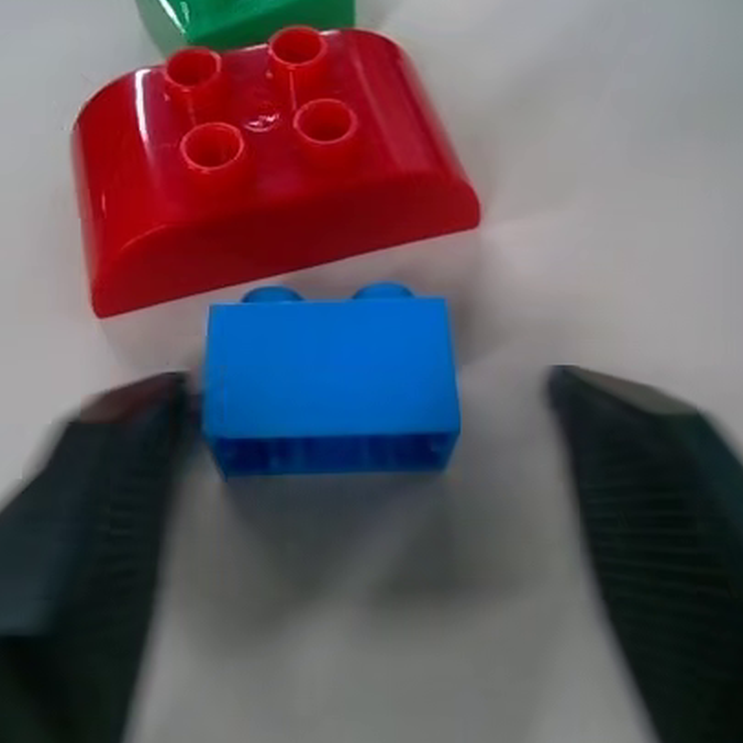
> Check whether the width of the small red block near (290, 153) is under 6.2 cm.
Yes
> real length of the small red block near (290, 153), in centimetres?
5.6 cm
